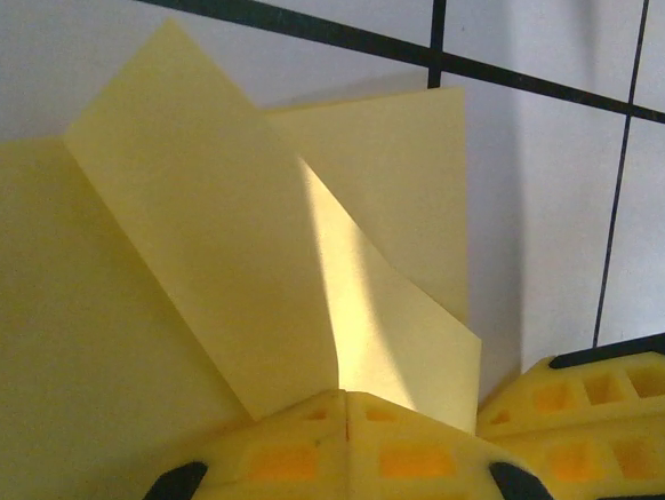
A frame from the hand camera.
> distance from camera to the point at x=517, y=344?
That's 13.4 cm.
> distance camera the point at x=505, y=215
Somewhere near 11.9 cm.
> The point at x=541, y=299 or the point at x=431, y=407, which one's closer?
Closer: the point at x=431, y=407
